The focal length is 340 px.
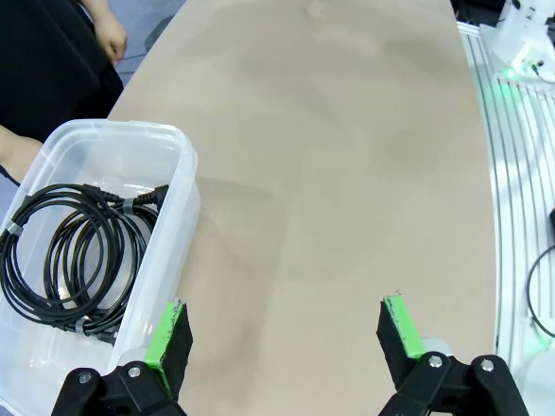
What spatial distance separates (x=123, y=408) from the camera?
0.278 ft

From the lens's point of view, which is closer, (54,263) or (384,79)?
(54,263)

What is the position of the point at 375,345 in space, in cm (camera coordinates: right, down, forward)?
(10.4, 14.6, 33.3)

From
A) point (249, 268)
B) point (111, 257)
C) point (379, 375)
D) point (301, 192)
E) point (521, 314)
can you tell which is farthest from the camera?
point (521, 314)

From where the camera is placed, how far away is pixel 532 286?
47.1cm

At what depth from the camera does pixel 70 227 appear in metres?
0.380

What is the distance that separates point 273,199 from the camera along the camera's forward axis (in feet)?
1.376

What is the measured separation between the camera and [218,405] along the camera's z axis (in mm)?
316

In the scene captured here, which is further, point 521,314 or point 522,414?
point 521,314

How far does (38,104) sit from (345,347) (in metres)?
0.655

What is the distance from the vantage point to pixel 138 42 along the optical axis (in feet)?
6.036

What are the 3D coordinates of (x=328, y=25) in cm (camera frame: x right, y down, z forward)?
(9.4, -34.4, 57.6)

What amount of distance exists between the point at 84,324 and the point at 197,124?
0.314m

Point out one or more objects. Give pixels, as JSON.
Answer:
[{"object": "clear bin", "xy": [187, 188]}]

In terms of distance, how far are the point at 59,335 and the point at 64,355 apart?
0.091ft

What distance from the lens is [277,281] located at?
0.373 meters

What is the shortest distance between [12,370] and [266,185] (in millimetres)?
404

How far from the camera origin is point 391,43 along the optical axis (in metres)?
0.543
